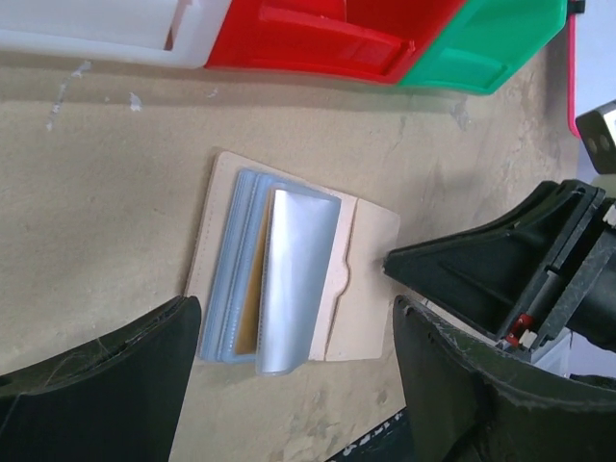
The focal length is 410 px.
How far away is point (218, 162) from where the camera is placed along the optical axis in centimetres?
20.1

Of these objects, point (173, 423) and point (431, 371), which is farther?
point (173, 423)

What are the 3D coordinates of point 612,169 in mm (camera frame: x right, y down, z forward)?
(182, -37, 241)

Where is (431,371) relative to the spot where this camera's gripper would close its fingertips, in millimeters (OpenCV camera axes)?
(35, 8, -48)

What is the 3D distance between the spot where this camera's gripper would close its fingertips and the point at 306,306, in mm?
95

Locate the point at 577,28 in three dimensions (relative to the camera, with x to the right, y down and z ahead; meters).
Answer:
(0.279, -0.209, 0.419)

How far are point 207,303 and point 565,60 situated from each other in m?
0.529

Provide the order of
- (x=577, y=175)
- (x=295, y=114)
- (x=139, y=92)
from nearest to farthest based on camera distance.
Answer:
1. (x=139, y=92)
2. (x=295, y=114)
3. (x=577, y=175)

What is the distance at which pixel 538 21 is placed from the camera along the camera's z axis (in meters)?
0.271

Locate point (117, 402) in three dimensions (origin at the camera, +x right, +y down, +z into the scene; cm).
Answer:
(-4.0, 3.6, 8.6)

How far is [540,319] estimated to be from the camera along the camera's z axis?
0.747ft

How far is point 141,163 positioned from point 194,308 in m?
0.072

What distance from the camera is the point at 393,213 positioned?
0.301m

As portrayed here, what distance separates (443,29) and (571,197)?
0.113m

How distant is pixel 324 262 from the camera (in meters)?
0.248

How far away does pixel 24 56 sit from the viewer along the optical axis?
145 millimetres

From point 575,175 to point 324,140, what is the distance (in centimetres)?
50.7

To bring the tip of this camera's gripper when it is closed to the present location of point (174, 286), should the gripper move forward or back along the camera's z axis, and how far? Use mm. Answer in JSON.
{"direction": "forward", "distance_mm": 45}

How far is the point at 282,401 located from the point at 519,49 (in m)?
0.282

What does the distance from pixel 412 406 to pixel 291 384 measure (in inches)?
5.79

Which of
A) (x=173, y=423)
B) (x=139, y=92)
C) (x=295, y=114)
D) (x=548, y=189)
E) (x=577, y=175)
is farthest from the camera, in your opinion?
(x=577, y=175)

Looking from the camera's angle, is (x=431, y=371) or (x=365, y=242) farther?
(x=365, y=242)

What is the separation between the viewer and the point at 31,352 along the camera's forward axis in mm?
157

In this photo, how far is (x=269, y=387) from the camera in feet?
0.793

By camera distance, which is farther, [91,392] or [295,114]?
[295,114]

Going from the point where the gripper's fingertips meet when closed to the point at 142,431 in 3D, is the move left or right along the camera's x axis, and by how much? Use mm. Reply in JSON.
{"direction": "left", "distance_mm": 35}

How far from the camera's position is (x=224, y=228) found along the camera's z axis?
0.681 feet
